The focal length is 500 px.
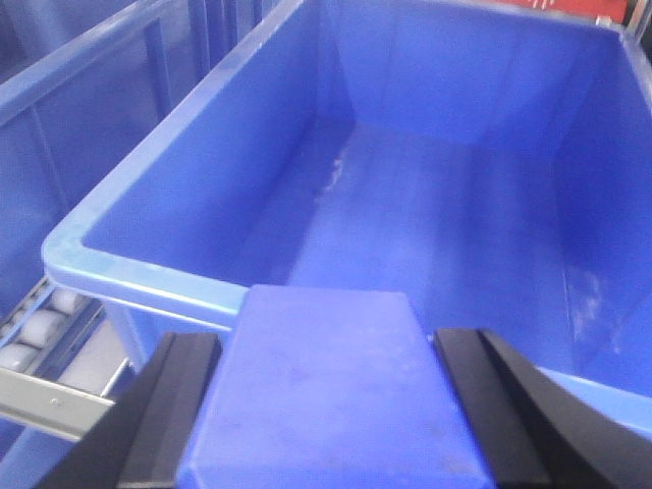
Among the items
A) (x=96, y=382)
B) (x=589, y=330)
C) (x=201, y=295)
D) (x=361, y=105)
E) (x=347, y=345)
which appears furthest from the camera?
(x=361, y=105)

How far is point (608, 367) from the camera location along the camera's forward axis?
1.211ft

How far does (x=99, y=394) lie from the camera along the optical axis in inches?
14.14

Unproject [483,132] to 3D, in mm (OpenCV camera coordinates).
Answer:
(198, -120, 632)

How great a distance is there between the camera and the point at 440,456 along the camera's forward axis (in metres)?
0.072

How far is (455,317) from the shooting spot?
0.447 metres

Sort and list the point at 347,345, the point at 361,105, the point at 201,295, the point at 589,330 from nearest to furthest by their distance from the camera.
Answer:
the point at 347,345
the point at 201,295
the point at 589,330
the point at 361,105

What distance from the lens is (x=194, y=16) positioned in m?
0.572

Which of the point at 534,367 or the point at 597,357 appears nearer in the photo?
the point at 534,367

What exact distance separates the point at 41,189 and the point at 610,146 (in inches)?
19.74

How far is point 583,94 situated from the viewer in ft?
1.877

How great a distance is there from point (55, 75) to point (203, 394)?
38.2 cm

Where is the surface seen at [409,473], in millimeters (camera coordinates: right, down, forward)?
(11, 33, 67)

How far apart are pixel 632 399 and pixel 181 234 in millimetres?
286

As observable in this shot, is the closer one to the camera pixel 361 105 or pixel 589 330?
pixel 589 330

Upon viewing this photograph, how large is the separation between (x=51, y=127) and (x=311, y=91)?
12.22 inches

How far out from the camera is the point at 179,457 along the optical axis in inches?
2.89

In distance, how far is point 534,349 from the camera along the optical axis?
0.427 m

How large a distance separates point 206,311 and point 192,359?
139 millimetres

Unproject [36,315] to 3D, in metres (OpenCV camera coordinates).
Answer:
(-0.249, 0.075, 0.436)

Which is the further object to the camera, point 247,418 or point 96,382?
point 96,382

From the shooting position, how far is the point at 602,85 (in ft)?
1.737

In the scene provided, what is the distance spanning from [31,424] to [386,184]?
1.329 feet
